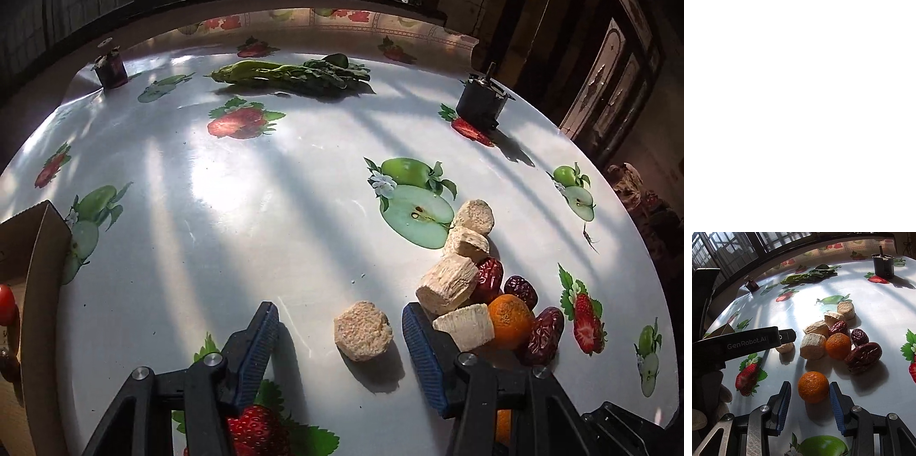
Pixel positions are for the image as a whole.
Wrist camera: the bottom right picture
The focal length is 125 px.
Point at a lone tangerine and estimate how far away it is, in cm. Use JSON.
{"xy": [813, 387], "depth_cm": 11.4}
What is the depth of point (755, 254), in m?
1.029
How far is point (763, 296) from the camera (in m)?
0.413
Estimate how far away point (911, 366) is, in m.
0.106
